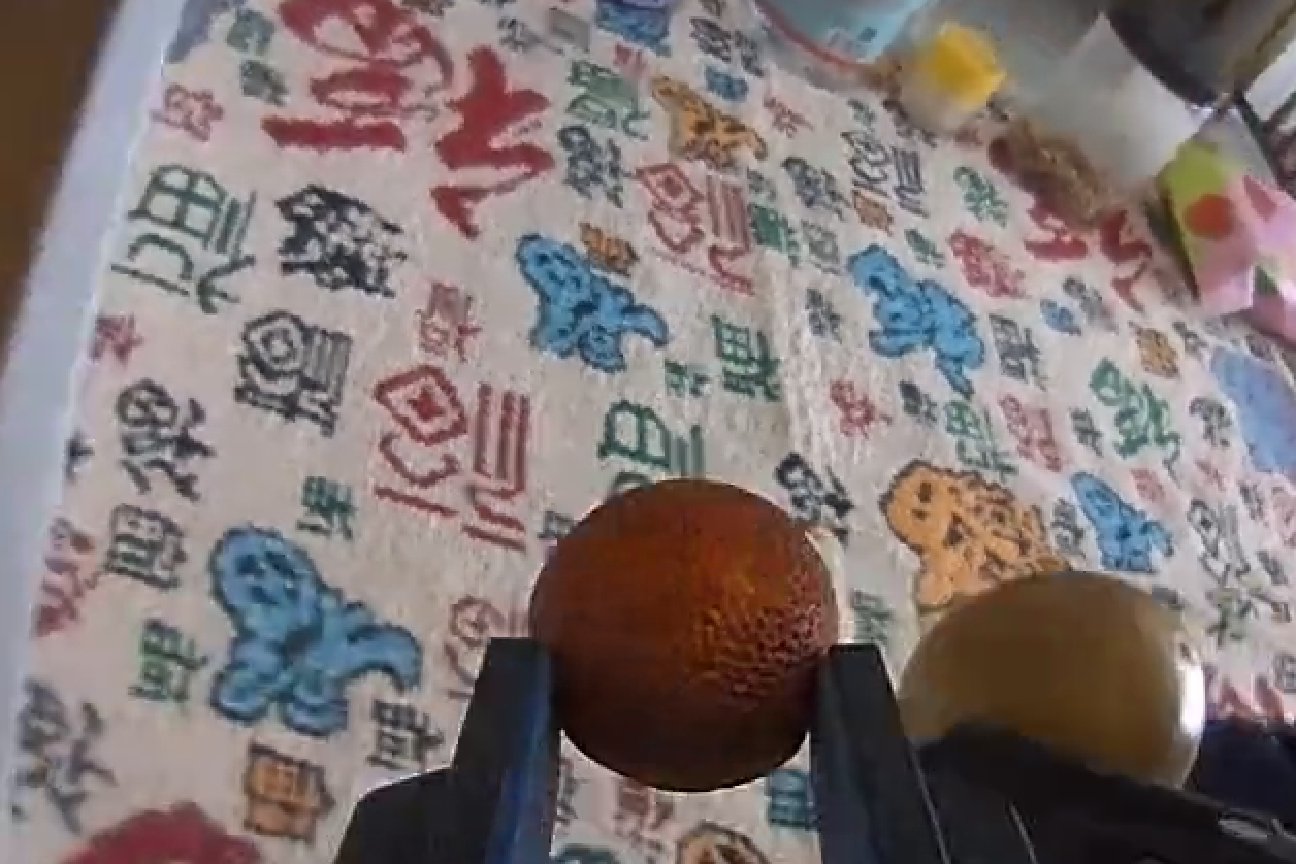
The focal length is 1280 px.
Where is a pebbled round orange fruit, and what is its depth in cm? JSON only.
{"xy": [684, 611], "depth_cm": 12.4}
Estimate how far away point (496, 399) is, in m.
0.409
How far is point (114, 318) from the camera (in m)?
0.352
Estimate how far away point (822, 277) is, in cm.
54.0
